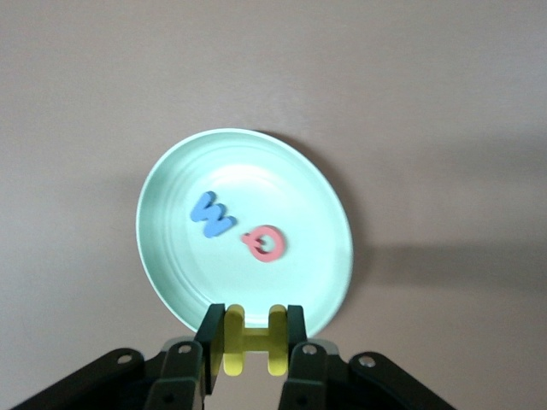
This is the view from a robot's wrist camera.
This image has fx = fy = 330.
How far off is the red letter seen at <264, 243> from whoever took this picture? About 29.5 cm from the camera.
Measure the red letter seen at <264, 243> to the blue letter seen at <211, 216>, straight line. My estimate is 5.4 cm.
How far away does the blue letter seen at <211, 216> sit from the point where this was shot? It's roughly 30.2 cm from the lens.
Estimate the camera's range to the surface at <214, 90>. Approximately 28.8 cm.
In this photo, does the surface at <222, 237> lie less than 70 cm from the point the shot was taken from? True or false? true
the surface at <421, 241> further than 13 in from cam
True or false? false
